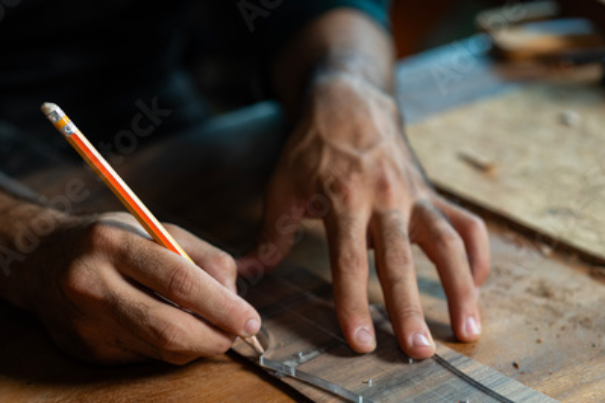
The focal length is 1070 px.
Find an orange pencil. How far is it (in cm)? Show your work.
Pixel: (117, 187)
Edges: (44, 105), (263, 350)
Size in the image = √((263 - 44)² + (350 - 105)²) = 329 px
Real size ≈ 16.5 cm
Depth = focal length · real size / size in the image = 1070 · 16.5 / 329 = 53.7 cm
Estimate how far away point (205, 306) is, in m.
0.55
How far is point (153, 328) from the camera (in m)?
0.55
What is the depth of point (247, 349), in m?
0.58
